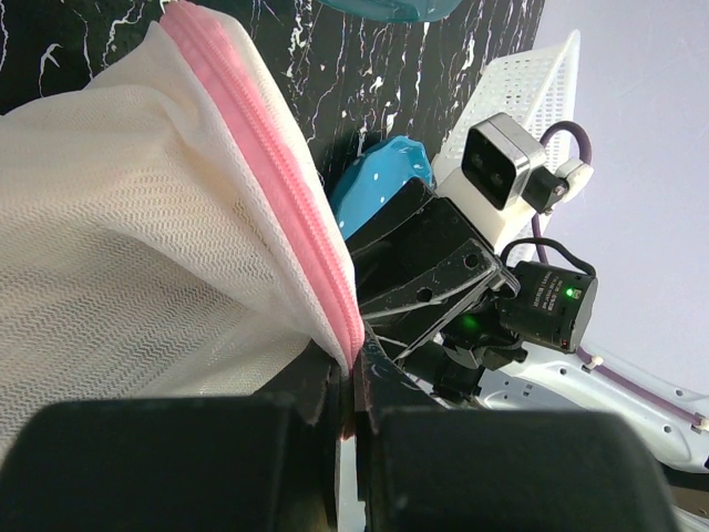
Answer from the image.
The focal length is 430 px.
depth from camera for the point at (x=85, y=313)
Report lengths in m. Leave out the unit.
0.120
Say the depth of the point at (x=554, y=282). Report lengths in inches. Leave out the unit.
11.6
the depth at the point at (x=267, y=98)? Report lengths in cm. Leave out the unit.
10.6
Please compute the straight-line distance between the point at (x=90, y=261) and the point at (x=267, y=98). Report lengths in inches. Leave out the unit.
2.6
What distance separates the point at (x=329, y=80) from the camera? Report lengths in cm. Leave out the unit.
34.7
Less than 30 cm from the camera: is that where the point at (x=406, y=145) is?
no
